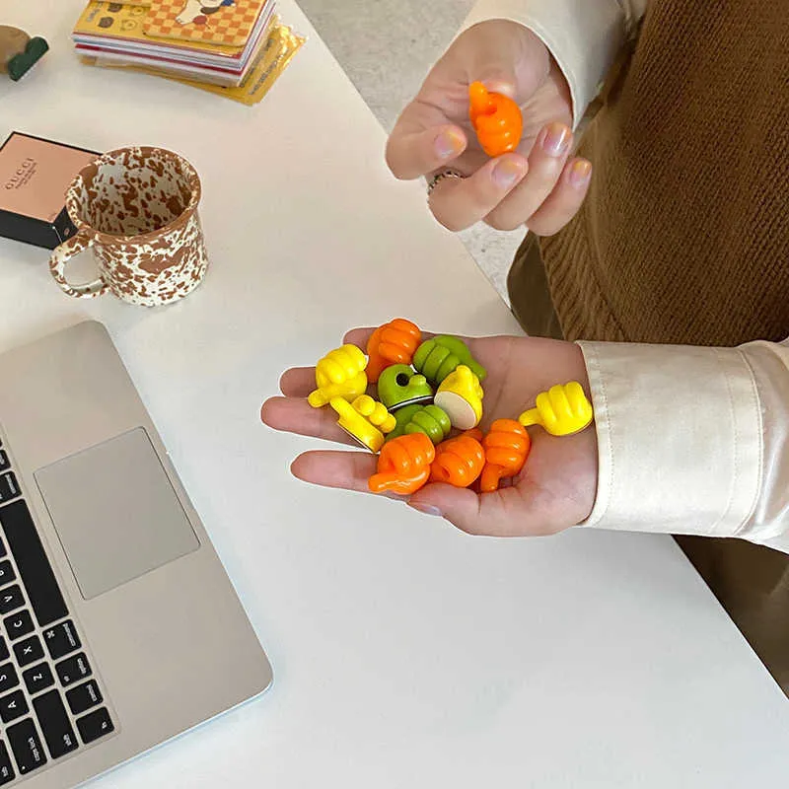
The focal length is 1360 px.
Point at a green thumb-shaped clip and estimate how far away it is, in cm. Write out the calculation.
Position in the image: (445, 358)
Opposite edges: (414, 355), (484, 368)
Size in the image = √((484 - 414)² + (368 - 355)²) = 71 px
Actual size ≈ 3.6 cm
Depth = focal length × actual size / size in the image = 1360 × 3.6 / 71 = 69.0 cm
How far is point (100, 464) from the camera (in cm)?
72.6
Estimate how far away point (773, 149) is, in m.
0.667
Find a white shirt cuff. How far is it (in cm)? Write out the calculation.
Position in the image: (675, 438)
Opposite edges: (645, 345), (706, 535)
Size in the image = √((706 - 645)² + (535 - 345)²) = 200 px
Actual size ≈ 9.4 cm
Depth = focal length × actual size / size in the image = 1360 × 9.4 / 200 = 63.9 cm
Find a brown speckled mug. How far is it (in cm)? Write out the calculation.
Position in the image: (136, 228)
Opposite edges: (130, 303), (142, 147)
Size in the image = √((142 - 130)² + (303 - 147)²) = 156 px
Actual size ≈ 8.8 cm
Depth = focal length × actual size / size in the image = 1360 × 8.8 / 156 = 76.7 cm
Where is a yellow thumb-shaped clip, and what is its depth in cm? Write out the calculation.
Position in the image: (560, 410)
Opposite edges: (518, 419), (591, 403)
Size in the image = √((591 - 518)² + (419 - 403)²) = 75 px
Actual size ≈ 3.5 cm
Depth = focal length × actual size / size in the image = 1360 × 3.5 / 75 = 63.5 cm
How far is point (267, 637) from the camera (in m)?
0.679
